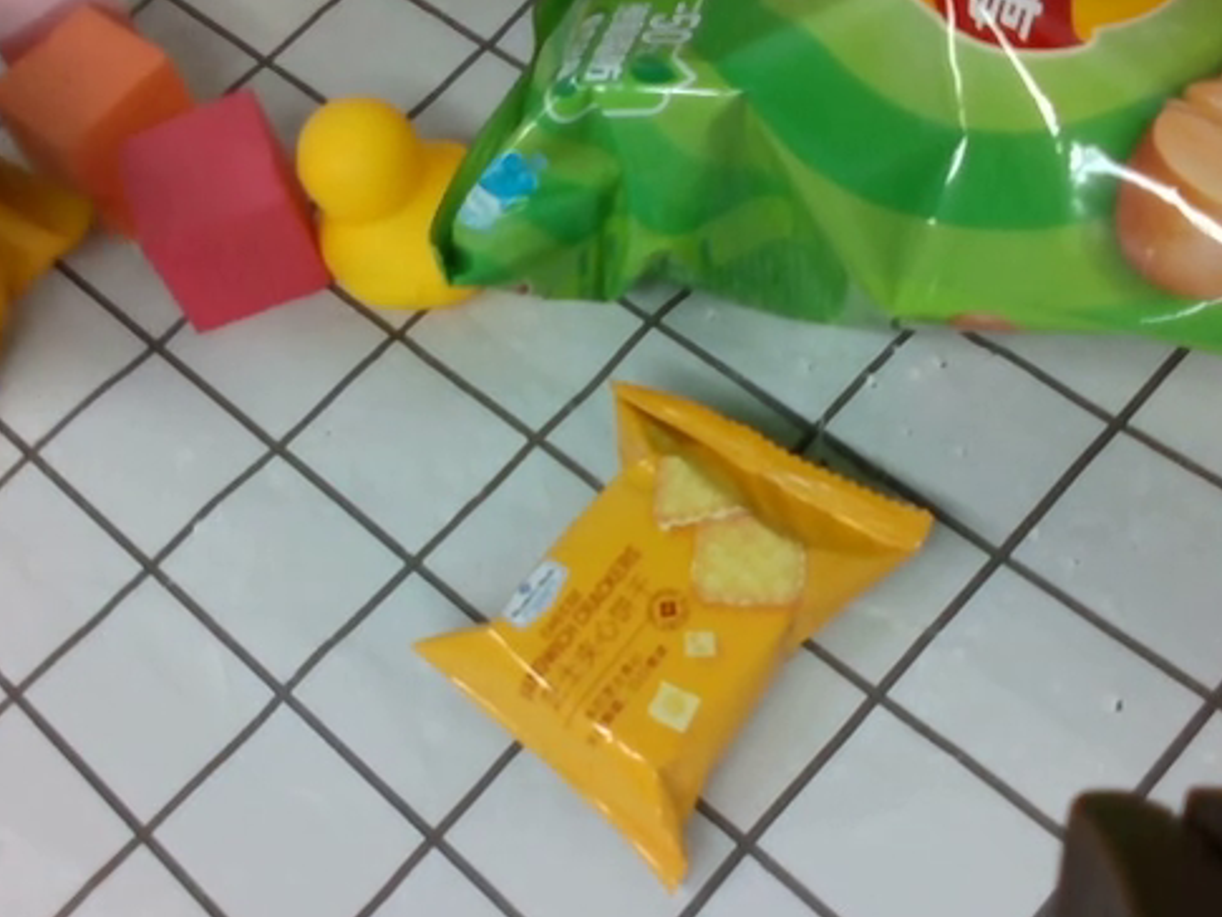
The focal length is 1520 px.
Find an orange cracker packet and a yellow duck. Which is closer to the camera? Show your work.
Orange cracker packet: pixel (636, 648), depth ≈ 28.3 cm
Yellow duck: pixel (374, 177), depth ≈ 34.5 cm
Compare the depths: 28.3 < 34.5
Closer: orange cracker packet
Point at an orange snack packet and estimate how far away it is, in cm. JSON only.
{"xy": [8, 227], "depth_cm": 36.6}
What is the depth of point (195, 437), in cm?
35.6
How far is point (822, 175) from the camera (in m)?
0.283
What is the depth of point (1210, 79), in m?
0.265
